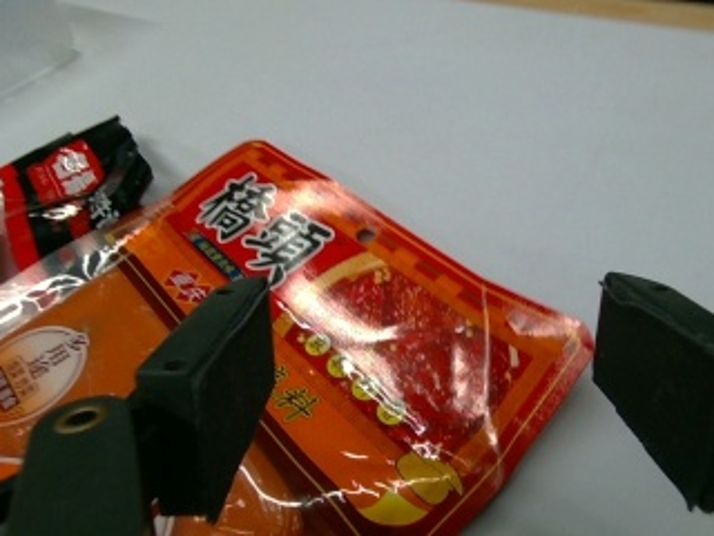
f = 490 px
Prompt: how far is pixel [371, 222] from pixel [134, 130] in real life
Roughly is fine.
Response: 0.18 meters

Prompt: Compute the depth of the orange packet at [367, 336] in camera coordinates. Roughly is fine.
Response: 0.16 meters

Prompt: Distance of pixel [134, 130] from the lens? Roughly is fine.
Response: 0.30 meters

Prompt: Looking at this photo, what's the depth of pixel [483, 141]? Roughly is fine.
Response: 0.22 meters

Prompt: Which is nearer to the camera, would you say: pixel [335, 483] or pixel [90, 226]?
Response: pixel [335, 483]

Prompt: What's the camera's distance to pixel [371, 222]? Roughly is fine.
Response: 0.19 meters

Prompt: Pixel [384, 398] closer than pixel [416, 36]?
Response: yes

